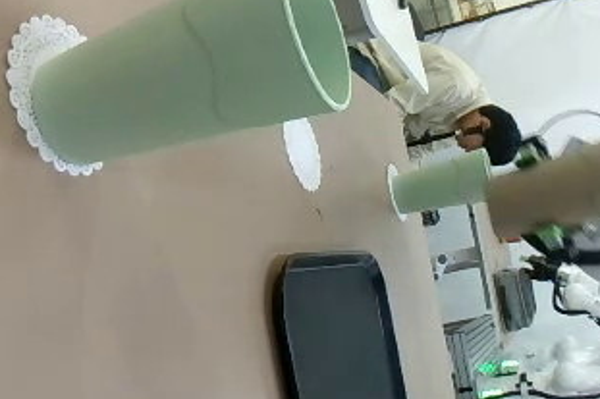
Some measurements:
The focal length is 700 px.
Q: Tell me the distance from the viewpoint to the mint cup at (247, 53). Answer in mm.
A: I'd say 306 mm.
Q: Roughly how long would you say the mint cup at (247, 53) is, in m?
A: Approximately 0.172 m.
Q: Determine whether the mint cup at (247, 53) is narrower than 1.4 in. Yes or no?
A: no
